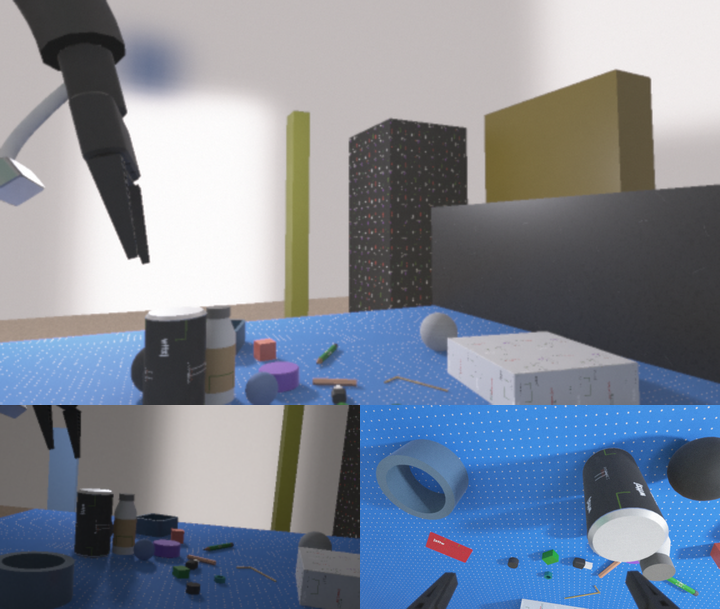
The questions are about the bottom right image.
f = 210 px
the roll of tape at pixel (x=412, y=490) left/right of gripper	Left.
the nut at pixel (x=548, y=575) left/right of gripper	Right.
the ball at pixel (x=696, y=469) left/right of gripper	Right.
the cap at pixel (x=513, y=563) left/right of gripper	Left.
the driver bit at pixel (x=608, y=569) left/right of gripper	Right.
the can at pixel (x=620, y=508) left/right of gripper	Right.
